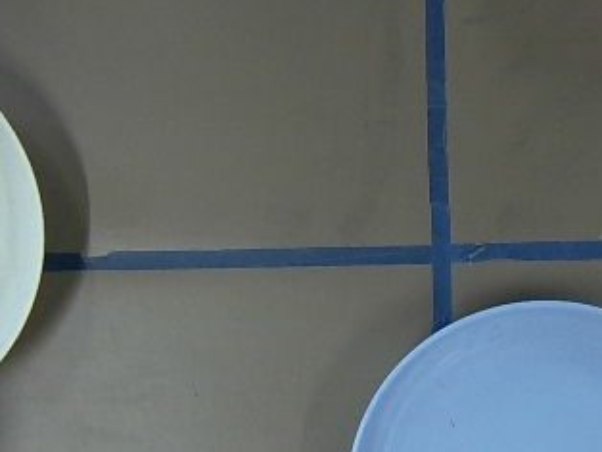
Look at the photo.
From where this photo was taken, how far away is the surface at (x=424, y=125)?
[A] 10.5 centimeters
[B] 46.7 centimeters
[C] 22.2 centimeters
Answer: B
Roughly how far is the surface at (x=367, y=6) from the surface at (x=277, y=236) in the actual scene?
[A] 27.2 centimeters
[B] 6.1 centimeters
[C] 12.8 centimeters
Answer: C
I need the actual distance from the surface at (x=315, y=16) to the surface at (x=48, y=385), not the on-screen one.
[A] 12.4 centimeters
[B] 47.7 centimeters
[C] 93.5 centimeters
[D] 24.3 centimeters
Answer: D
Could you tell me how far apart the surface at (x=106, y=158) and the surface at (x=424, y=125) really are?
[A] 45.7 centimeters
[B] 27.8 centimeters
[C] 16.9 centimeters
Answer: C
